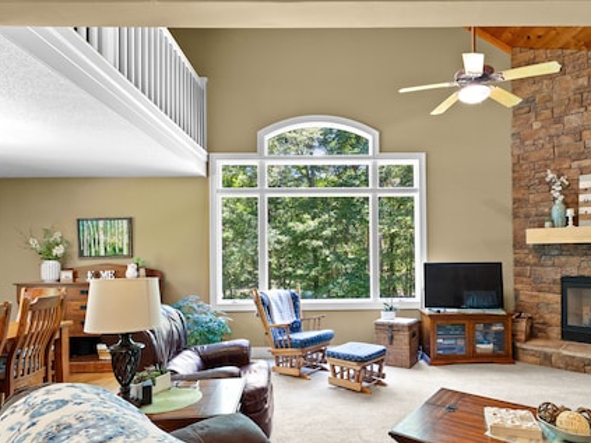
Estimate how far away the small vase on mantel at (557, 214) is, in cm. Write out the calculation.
Edges: (558, 199), (559, 227)
True size ≈ 33.0 cm
Apparent size = √((559 - 558)² + (227 - 199)²) = 28 px
Focal length ≈ 410 px
Depth = focal length · true size / apparent size = 410 · 33.0 / 28 = 483.2 cm
